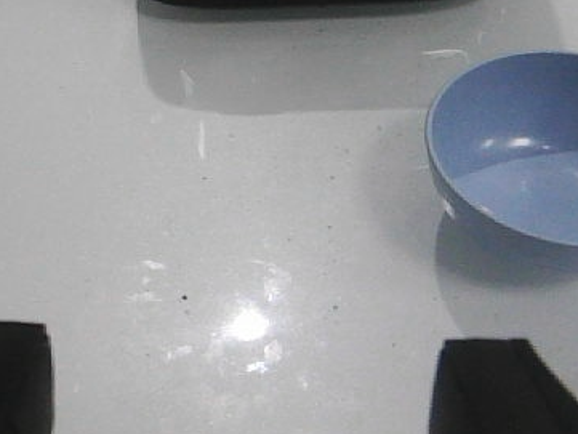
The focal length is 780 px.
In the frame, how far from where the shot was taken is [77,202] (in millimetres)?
450

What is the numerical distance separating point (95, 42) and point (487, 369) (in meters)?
0.491

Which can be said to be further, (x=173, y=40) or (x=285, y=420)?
(x=173, y=40)

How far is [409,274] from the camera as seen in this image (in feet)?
1.363

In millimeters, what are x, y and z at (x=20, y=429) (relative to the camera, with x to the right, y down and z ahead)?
(-33, 26, 95)

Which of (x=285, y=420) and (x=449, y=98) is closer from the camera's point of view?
(x=285, y=420)

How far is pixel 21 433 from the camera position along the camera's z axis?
96 millimetres

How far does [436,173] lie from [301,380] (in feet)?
0.394

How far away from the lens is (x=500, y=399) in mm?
96

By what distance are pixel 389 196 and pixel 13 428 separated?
369mm

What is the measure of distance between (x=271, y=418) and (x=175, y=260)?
4.13 inches

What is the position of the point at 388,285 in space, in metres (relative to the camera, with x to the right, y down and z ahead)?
(0.051, 0.036, 0.411)

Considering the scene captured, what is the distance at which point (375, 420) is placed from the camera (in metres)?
0.365

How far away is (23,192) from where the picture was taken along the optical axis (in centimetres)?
45.6

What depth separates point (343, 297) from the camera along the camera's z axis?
1.336 feet

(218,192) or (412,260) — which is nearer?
(412,260)

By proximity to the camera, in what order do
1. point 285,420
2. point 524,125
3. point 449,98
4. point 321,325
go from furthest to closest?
point 524,125 → point 449,98 → point 321,325 → point 285,420

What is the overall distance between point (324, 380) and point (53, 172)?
209mm

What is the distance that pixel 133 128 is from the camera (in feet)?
1.599

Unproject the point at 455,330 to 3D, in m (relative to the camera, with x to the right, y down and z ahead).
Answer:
(0.082, 0.056, 0.393)

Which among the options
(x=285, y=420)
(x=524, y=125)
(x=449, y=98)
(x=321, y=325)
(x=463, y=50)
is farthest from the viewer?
(x=463, y=50)

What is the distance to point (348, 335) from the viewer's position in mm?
393
